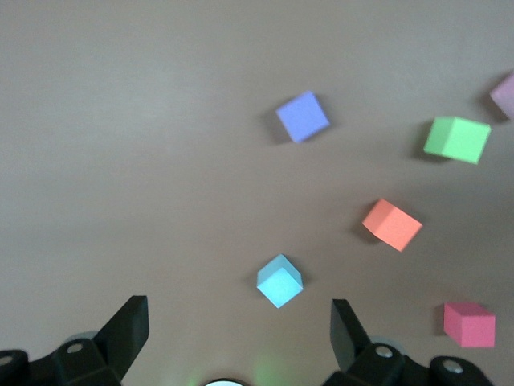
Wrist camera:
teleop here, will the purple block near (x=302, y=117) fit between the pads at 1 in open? No.
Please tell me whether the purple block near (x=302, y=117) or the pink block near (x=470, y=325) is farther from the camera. The pink block.
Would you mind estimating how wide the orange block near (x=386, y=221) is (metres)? Around 0.083 m.
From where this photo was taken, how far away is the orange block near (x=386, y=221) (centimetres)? Around 52.6 cm.
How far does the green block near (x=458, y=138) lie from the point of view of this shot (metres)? Around 0.486 m.
